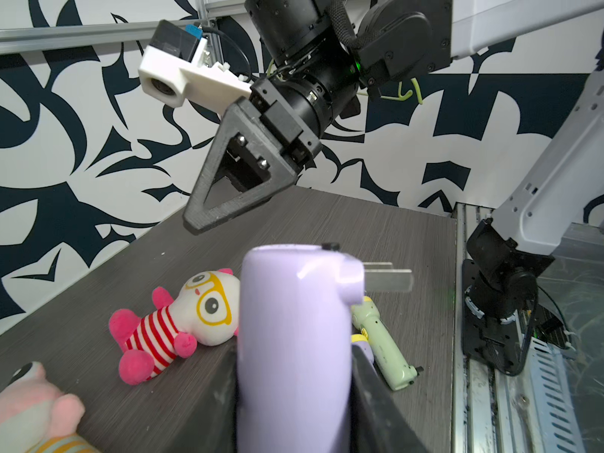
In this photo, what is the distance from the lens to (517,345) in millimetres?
394

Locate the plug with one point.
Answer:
(386,277)

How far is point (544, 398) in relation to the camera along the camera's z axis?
351 millimetres

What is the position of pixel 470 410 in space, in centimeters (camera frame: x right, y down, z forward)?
(21.6, 22.2, 34.6)

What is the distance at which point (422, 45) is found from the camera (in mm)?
198

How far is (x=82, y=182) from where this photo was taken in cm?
52.4

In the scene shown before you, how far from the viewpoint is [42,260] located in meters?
0.490

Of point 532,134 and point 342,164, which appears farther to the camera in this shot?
point 342,164

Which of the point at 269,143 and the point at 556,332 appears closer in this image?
the point at 269,143

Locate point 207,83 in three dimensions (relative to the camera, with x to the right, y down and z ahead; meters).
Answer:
(-0.075, -0.107, 0.195)

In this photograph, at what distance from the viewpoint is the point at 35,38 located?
0.400 metres

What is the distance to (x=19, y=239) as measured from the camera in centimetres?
45.2

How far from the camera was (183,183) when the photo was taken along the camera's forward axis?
765 mm

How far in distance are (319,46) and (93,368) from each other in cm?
52.4

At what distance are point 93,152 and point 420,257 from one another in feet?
2.439

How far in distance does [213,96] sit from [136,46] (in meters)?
0.559

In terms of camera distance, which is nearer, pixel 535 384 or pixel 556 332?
pixel 535 384

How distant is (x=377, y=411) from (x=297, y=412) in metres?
0.021
